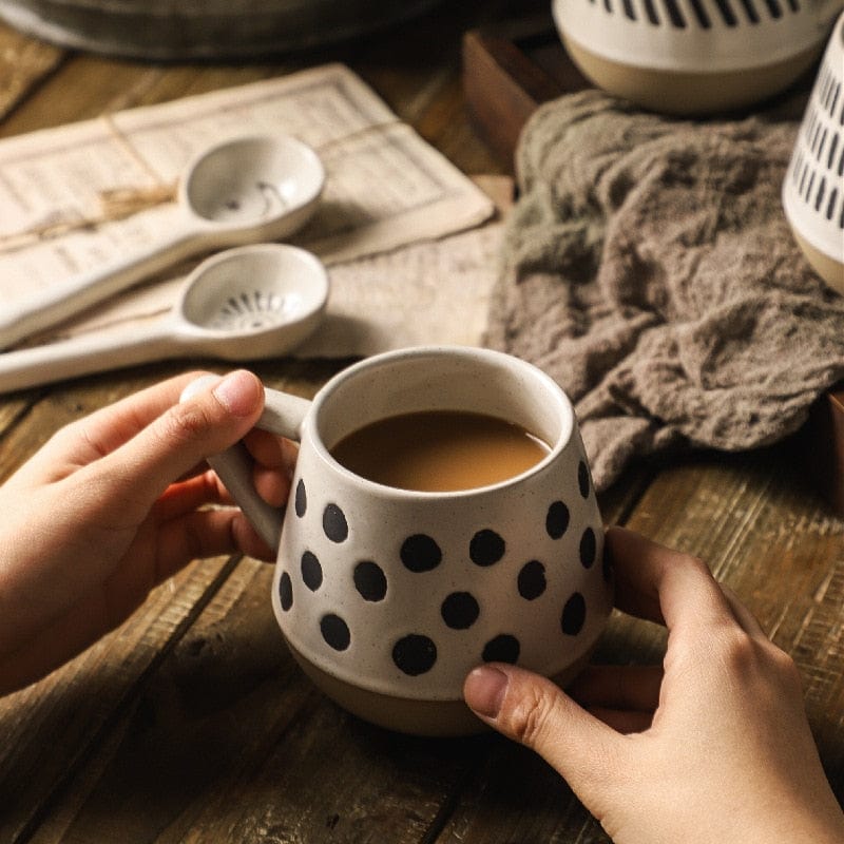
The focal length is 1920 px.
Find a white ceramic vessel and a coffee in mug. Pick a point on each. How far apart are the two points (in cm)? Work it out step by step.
White ceramic vessel: at (429, 543), depth ≈ 53.7 cm
Coffee in mug: at (439, 451), depth ≈ 59.2 cm
Gap in the image plane ≈ 2.5 cm
Depth gap = 59.2 − 53.7 = 5.5 cm
Distance = √(gap in the image plane² + depth gap²) = √(2.5² + 5.5²) = 6.0 cm
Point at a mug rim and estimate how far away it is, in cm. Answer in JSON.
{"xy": [436, 353], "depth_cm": 59.3}
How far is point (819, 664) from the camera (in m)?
0.630
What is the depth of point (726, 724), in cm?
52.6
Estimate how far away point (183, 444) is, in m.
0.576
